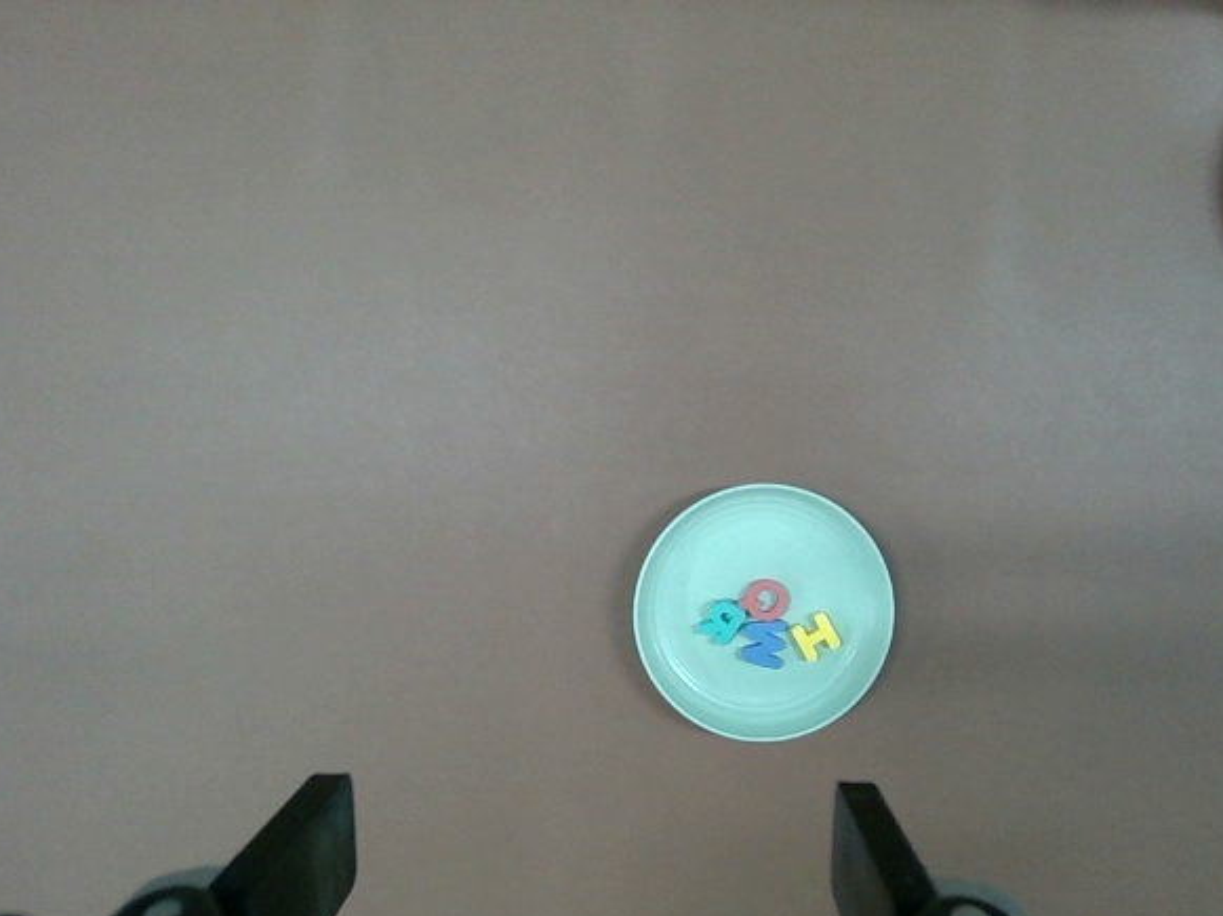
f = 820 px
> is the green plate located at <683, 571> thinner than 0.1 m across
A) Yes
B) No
B
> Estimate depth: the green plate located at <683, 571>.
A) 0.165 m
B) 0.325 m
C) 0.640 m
C
